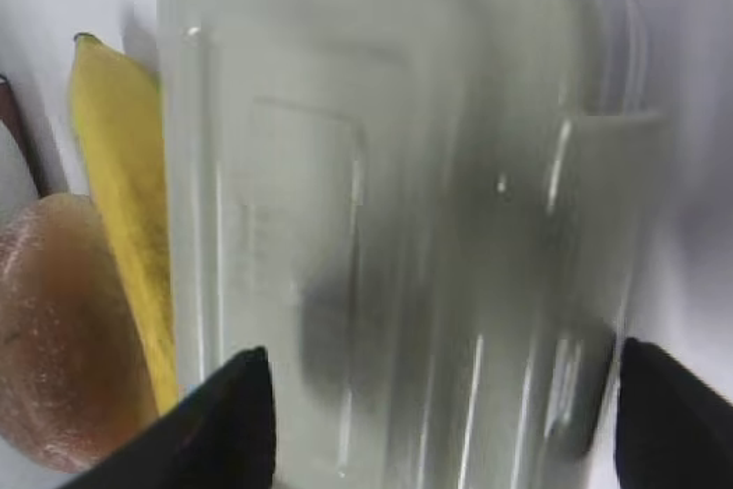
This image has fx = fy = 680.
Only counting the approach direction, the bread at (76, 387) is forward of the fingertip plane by 10.6 cm.
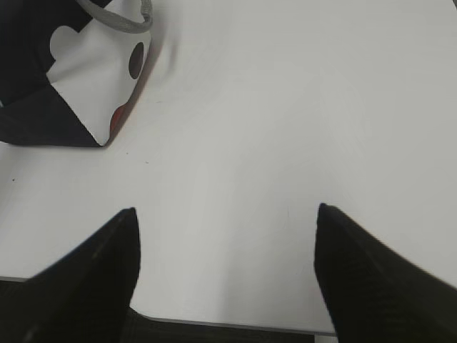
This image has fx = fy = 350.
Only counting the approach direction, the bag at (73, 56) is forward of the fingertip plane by 30.8 cm.
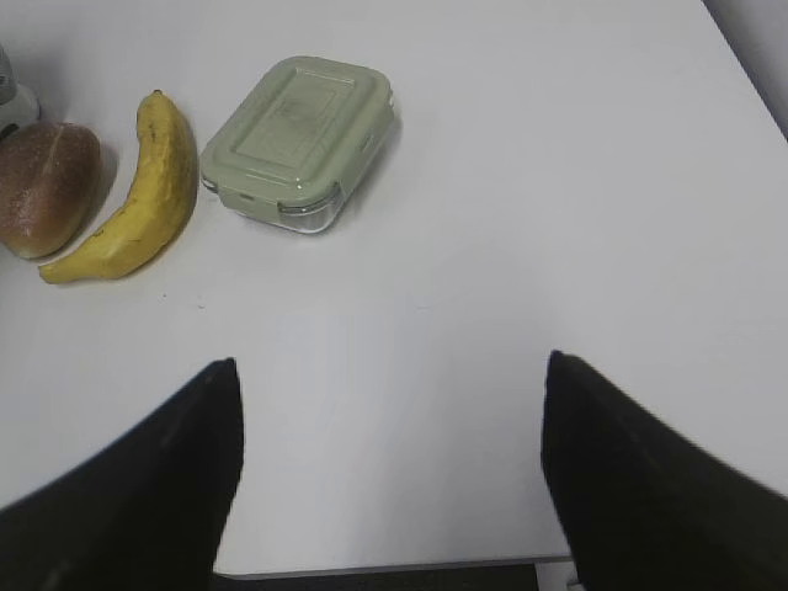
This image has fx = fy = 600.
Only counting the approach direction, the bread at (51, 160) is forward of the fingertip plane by 31.9 cm.
